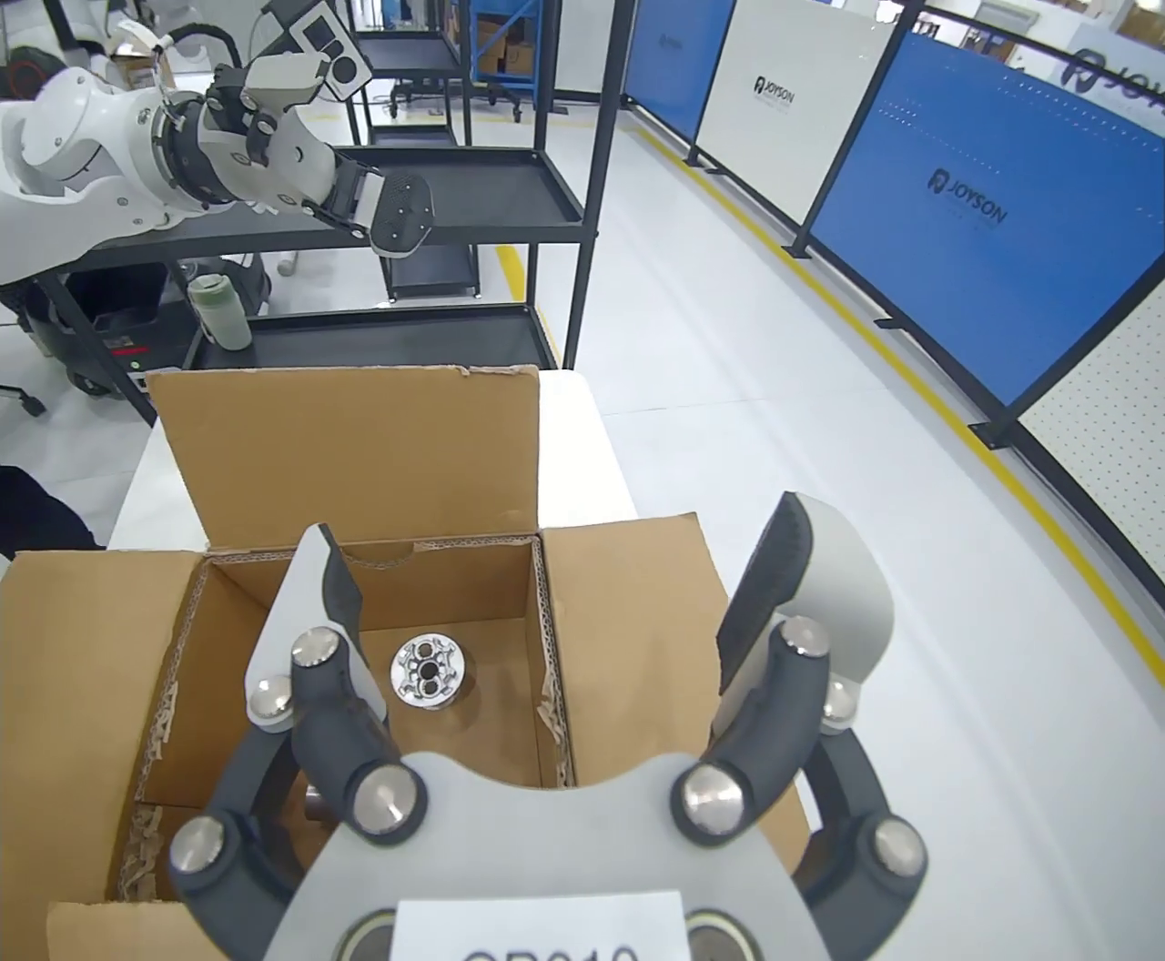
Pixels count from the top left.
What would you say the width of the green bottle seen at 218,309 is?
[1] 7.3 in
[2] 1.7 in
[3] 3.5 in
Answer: [3] 3.5 in
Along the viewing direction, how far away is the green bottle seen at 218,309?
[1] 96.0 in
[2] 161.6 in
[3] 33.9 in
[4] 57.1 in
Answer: [3] 33.9 in
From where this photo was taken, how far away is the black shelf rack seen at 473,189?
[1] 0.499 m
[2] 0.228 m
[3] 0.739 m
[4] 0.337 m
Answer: [3] 0.739 m
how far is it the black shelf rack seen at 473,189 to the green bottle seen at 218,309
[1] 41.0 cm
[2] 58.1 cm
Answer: [2] 58.1 cm
